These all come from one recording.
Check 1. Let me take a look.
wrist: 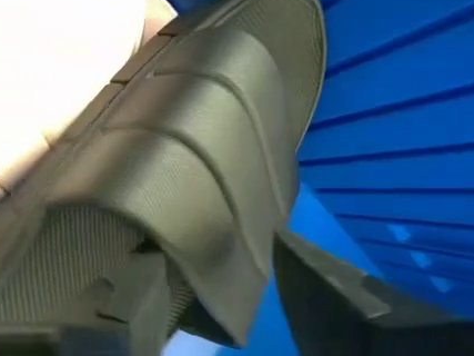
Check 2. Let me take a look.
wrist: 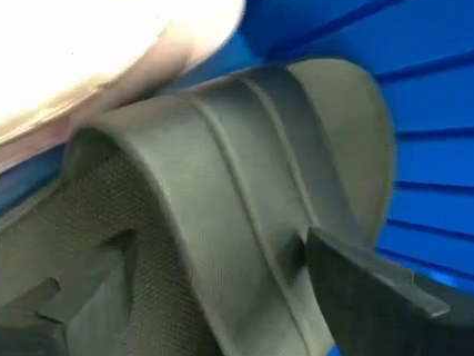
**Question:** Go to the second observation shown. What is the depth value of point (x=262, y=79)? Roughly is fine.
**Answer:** 12 centimeters

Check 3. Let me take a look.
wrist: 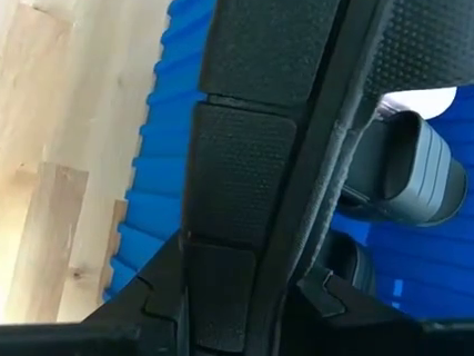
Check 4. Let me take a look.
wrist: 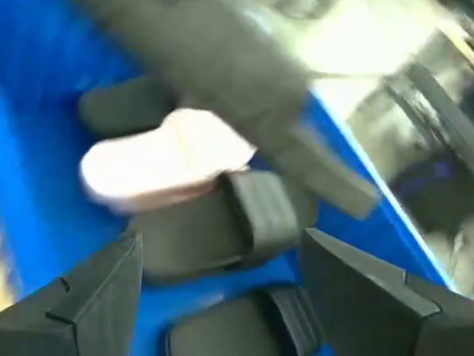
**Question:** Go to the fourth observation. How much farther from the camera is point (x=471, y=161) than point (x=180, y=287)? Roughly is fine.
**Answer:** 181 centimeters

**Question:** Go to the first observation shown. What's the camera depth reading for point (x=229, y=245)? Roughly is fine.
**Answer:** 12 centimeters

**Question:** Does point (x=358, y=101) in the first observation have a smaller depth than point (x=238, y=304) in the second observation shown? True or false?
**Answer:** false

